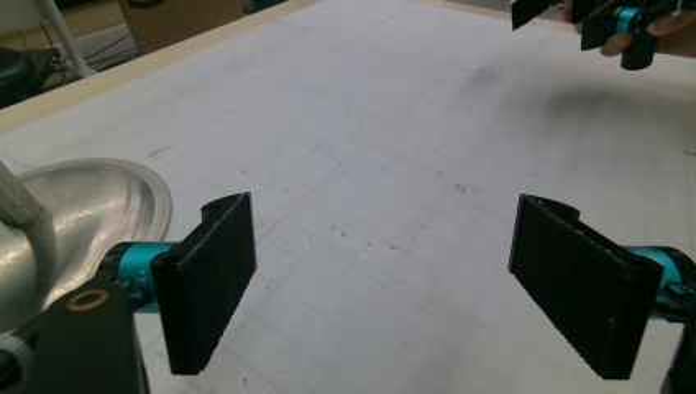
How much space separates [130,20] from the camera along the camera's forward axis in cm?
151.4

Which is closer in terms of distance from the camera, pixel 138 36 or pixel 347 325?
pixel 347 325

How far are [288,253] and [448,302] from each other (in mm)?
94

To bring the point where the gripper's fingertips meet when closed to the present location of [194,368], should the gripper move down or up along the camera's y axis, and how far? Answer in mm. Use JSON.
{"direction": "down", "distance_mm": 27}

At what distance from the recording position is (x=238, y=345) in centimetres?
17.0

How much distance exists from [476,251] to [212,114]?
9.95 inches

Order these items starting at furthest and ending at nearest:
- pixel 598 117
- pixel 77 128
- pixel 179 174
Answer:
pixel 598 117 → pixel 77 128 → pixel 179 174

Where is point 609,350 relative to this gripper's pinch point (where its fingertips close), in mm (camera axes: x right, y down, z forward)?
(39, 21, -48)

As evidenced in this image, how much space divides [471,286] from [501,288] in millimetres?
16

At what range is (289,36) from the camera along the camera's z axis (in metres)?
0.46

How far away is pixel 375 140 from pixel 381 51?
0.617ft

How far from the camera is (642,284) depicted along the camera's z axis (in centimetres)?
6.1

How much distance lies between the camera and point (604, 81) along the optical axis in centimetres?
38.6

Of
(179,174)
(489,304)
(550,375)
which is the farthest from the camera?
(179,174)

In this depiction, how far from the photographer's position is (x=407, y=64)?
407 millimetres

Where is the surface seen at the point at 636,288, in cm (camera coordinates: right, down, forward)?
(5.0, 1.6, 6.1)

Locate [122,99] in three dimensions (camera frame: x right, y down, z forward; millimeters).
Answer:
(-218, -95, 341)

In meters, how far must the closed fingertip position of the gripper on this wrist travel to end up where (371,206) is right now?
0.13

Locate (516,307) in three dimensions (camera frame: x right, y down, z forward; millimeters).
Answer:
(89, 59, 188)

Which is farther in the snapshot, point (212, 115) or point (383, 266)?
point (212, 115)

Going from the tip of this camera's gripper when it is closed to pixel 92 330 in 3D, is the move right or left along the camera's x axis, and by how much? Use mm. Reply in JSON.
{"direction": "left", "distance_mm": 50}

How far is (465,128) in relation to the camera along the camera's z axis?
31.2cm

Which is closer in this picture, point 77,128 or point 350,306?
point 350,306

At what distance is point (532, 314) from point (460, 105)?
0.22m

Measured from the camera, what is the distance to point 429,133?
0.30 metres

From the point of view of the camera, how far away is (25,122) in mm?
314

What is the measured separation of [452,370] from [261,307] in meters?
0.10
